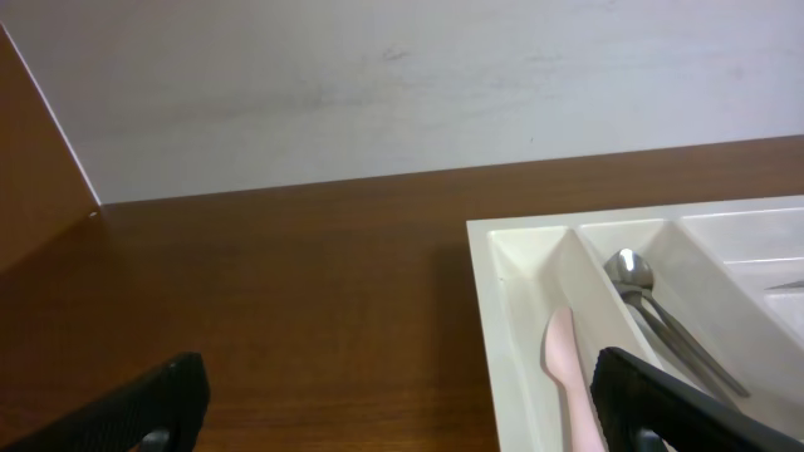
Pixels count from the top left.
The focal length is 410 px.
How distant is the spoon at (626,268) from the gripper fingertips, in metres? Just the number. 0.322
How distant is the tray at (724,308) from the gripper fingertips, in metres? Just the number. 0.288
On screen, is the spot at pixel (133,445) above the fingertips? no
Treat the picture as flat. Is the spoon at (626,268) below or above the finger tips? above
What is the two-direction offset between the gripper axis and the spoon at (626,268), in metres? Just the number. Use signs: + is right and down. 0.193, 0.115
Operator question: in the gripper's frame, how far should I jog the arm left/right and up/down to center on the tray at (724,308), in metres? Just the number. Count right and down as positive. 0.222, 0.100
